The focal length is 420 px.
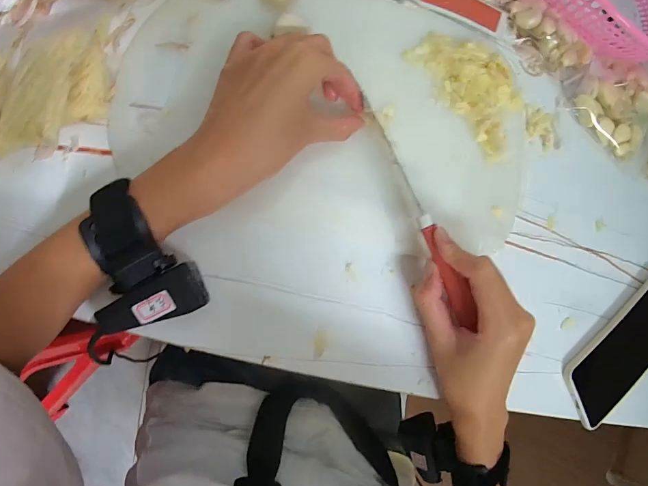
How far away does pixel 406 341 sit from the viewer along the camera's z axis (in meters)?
0.291

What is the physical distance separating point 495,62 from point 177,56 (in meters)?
0.250

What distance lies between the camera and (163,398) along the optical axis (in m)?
0.392

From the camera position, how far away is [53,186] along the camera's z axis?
10.23 inches

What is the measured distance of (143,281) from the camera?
233 mm

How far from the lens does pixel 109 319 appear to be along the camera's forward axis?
0.751 ft

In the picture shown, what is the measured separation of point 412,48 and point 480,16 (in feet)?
0.276

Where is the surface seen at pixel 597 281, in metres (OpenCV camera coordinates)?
(0.252, 0.026, 0.327)

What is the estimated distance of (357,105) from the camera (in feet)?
0.907

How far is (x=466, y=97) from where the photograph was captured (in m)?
0.303

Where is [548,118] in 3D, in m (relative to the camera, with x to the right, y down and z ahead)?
(0.202, -0.121, 0.332)

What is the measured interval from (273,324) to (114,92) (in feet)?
0.692

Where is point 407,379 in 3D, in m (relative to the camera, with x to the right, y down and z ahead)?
(0.062, 0.099, 0.291)

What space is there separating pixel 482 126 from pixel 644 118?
8.49 inches

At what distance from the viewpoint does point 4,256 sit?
0.248 metres

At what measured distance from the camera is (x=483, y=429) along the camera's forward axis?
26.5 cm
